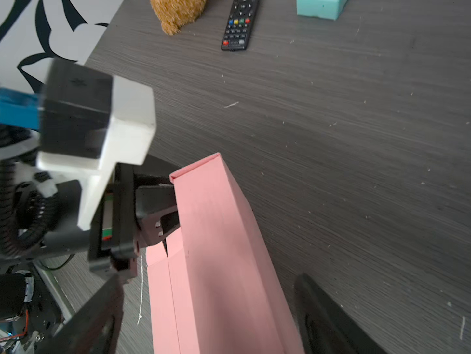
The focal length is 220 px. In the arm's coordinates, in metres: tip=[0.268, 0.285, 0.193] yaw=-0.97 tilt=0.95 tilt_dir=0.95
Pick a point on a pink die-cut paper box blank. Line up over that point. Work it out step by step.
Pink die-cut paper box blank: at (227, 314)
Going straight down, the gripper lands at: (227, 280)
Error right in the image ≈ 0.000 m
Error up in the image ≈ -0.013 m
Image right, in the arm's axes = (cos(yaw), sin(yaw)) = (cos(-0.97), sin(-0.97)) = (0.565, -0.825)
Image up, in the arm's axes = (-sin(yaw), cos(yaw)) = (0.825, 0.565)
Move = error right × image right + error up × image up = 0.000 × (0.565, -0.825) + (-0.013) × (0.825, 0.565) = (-0.011, -0.007) m
New position = tip + move = (0.268, 0.285) + (-0.011, -0.007) = (0.257, 0.278) m
Distance to move = √((-0.011)² + (-0.007)²) = 0.013 m
Lined up already (within 0.02 m)? 0.013 < 0.02, so yes
